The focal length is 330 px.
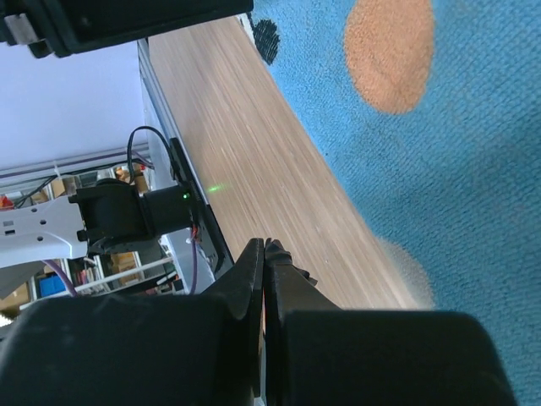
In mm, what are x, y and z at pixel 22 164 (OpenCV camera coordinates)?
(-510, -78, 669)

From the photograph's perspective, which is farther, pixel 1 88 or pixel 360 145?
pixel 1 88

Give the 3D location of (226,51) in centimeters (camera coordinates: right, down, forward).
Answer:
(-3.4, -11.5, 25.1)

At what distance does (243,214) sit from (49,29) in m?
0.220

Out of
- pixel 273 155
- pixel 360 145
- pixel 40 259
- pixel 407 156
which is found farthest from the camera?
pixel 40 259

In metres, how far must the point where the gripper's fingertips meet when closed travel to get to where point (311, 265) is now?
0.084

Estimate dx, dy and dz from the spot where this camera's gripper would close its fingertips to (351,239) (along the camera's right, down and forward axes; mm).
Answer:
(45, 2, 27)

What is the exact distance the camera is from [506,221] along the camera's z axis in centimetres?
9.4

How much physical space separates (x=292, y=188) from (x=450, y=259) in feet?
0.393

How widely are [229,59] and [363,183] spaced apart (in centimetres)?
16.4

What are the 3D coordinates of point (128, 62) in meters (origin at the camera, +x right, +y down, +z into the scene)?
(-0.258, -0.254, 0.594)

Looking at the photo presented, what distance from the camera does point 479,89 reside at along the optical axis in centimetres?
9.0

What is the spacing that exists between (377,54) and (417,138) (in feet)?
0.116

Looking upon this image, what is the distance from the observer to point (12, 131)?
1.969 ft

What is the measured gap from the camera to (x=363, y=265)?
172mm

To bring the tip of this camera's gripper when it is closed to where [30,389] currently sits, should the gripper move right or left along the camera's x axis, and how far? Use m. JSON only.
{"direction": "left", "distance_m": 0.019}

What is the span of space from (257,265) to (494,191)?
0.241ft

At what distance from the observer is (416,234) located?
126mm

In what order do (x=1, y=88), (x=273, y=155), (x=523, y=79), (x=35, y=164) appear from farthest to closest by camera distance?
1. (x=35, y=164)
2. (x=1, y=88)
3. (x=273, y=155)
4. (x=523, y=79)

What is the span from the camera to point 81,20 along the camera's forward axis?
0.127m

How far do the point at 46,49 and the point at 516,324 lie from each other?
192mm

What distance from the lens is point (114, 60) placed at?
58.0 cm

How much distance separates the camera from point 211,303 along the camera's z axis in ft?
0.116

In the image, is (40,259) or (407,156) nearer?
(407,156)

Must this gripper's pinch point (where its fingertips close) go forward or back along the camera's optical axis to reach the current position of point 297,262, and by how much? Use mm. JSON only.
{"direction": "forward", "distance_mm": 94}

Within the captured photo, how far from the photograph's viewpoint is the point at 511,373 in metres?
0.107

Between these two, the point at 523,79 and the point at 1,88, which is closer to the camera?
the point at 523,79
